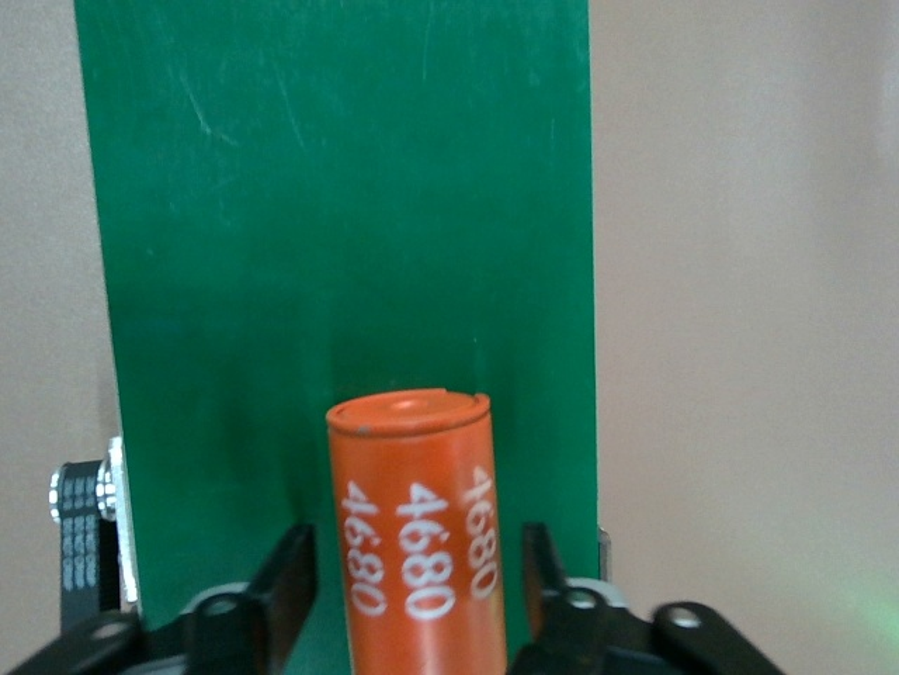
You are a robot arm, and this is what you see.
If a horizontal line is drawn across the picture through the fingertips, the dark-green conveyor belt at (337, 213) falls above it.
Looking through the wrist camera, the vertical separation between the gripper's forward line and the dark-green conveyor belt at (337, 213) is 4.0 inches up.
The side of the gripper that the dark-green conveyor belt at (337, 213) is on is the left.
